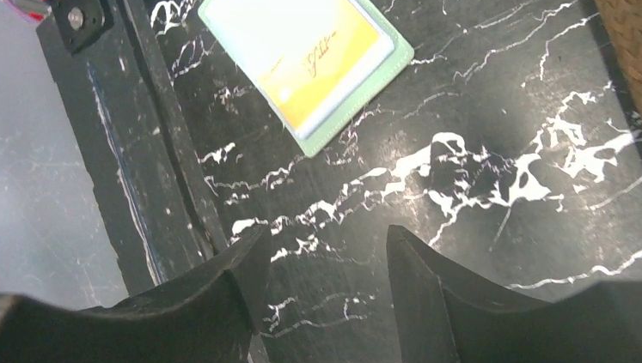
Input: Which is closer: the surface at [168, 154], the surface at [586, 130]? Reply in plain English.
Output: Pretty sure it's the surface at [586, 130].
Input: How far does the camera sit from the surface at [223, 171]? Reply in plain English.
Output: Roughly 12.8 inches from the viewpoint.
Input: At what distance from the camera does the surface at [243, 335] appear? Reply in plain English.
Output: The surface at [243, 335] sits about 4.2 inches away.
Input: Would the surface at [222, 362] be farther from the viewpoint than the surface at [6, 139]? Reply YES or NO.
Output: NO
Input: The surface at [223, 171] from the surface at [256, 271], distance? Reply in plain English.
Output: I get 8.4 inches.
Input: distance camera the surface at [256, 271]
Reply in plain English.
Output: I'd estimate 4.9 inches.
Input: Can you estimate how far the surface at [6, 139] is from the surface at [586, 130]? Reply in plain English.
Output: Around 24.1 inches, point to point.
